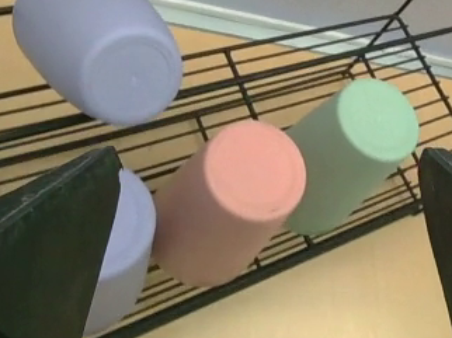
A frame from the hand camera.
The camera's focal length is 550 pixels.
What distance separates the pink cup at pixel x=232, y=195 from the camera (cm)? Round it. Approximately 29 cm.
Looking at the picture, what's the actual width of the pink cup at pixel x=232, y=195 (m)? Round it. Close to 0.06 m.
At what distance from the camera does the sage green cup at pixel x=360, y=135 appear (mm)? Close to 345 mm.
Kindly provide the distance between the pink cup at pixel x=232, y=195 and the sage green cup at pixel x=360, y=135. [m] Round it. About 0.10 m.
